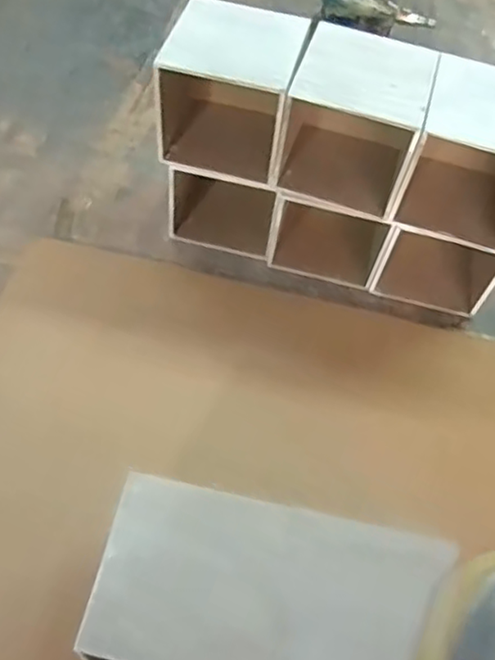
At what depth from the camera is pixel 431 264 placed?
0.71 meters

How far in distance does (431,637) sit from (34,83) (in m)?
0.80

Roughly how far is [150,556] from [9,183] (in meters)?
0.50

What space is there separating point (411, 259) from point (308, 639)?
448 millimetres

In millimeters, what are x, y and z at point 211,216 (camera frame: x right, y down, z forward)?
(-40, -127, 713)

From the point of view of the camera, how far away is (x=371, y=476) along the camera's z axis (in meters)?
0.62

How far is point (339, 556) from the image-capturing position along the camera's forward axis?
16.49 inches

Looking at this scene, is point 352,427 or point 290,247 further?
point 290,247

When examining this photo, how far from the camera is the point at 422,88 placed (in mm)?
525

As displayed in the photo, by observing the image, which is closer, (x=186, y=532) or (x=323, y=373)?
(x=186, y=532)

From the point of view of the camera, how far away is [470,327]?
67.6 cm

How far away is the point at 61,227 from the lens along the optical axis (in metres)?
0.69

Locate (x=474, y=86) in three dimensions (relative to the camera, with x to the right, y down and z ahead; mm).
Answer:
(191, -206, 534)

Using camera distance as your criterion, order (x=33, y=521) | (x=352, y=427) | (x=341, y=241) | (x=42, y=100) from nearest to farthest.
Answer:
1. (x=33, y=521)
2. (x=352, y=427)
3. (x=341, y=241)
4. (x=42, y=100)

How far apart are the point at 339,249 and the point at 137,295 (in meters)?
0.24

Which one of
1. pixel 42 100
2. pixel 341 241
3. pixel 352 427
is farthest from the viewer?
pixel 42 100

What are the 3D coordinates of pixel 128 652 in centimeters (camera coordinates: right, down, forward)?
(-6.9, 18.7, 38.9)

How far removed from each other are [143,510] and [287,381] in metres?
0.26

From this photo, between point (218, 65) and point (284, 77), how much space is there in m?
0.06

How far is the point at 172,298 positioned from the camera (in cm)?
65.0

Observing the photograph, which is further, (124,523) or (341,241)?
(341,241)

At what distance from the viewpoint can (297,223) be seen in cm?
72.2

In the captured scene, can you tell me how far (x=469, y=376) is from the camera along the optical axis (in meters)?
0.65
